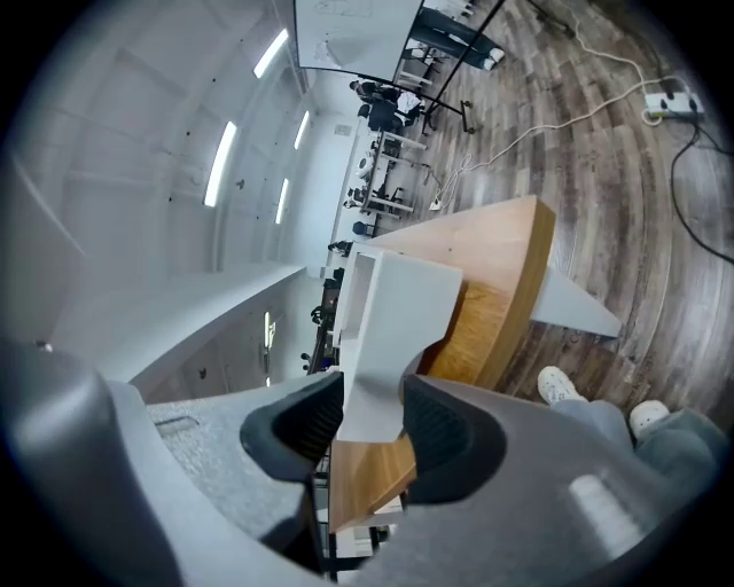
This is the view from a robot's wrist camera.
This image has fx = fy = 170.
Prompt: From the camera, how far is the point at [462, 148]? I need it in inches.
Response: That's 53.3in.

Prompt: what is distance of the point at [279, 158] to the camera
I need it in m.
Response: Depth: 4.158m.

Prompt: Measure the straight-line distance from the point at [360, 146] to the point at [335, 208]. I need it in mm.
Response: I'd say 2534mm.

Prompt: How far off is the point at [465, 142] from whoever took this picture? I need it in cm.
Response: Estimated at 131.2cm.

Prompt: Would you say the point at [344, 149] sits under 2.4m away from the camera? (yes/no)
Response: no

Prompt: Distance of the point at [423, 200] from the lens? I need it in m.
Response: That's 2.283m.

